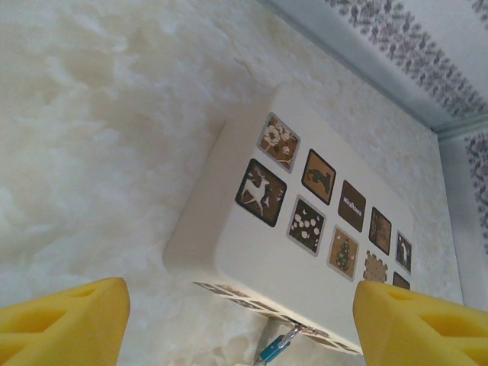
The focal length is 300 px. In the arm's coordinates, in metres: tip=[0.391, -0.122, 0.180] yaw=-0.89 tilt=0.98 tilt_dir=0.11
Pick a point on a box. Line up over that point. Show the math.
Box: pixel (305, 229)
Where the gripper would land: (96, 286)
Error right in the image: about 0.127 m
Error up in the image: about 0.046 m
Image right, in the arm's axes = (cos(yaw), sin(yaw)) = (cos(-0.89), sin(-0.89)) = (0.629, -0.777)
Image up, in the arm's axes = (-sin(yaw), cos(yaw)) = (0.777, 0.629)
Move = error right * image right + error up * image up = 0.127 * (0.629, -0.777) + 0.046 * (0.777, 0.629) = (0.116, -0.070) m
New position = tip + move = (0.391, -0.122) + (0.116, -0.070) = (0.507, -0.192) m
Distance to move = sqrt(0.116^2 + (-0.070)^2) = 0.135 m
Lined up before the move (within 0.02 m)? 0.135 >= 0.02, so no
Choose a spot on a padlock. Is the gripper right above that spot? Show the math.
Padlock: pixel (273, 349)
Where the gripper would land: (96, 286)
Error right in the image: about 0.155 m
Error up in the image: about -0.053 m
Image right, in the arm's axes = (cos(yaw), sin(yaw)) = (cos(-0.89), sin(-0.89)) = (0.629, -0.777)
Image up, in the arm's axes = (-sin(yaw), cos(yaw)) = (0.777, 0.629)
Move = error right * image right + error up * image up = 0.155 * (0.629, -0.777) + (-0.053) * (0.777, 0.629) = (0.056, -0.154) m
New position = tip + move = (0.391, -0.122) + (0.056, -0.154) = (0.447, -0.276) m
Distance to move = sqrt(0.056^2 + (-0.154)^2) = 0.164 m
Lined up (within 0.02 m)? 0.164 >= 0.02, so no
